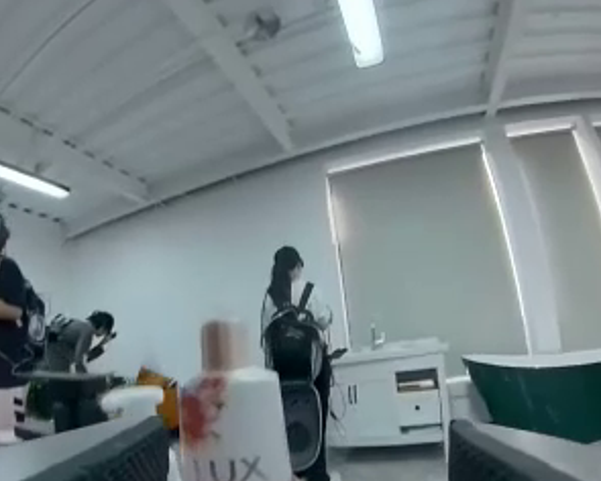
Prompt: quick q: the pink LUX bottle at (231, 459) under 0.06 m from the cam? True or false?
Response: False

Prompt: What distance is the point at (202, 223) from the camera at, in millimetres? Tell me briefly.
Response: The point at (202, 223) lies at roughly 4033 mm from the camera.

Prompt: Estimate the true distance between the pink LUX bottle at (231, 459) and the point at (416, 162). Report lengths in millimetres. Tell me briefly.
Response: The distance from the pink LUX bottle at (231, 459) to the point at (416, 162) is 3680 mm.

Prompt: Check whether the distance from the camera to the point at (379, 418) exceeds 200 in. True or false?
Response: False

